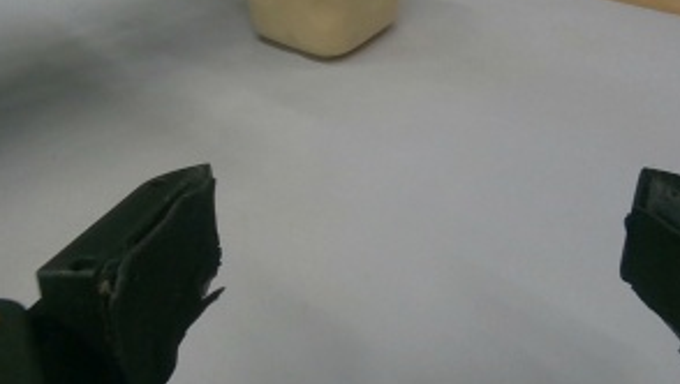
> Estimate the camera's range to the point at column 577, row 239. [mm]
Around 201mm.
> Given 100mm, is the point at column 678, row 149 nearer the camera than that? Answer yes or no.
no
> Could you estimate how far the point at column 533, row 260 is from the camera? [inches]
It's about 7.7in away.
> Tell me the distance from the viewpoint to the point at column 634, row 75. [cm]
About 28.6cm.
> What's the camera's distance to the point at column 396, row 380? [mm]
Roughly 166mm.
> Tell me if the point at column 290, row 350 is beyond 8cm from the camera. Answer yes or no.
yes
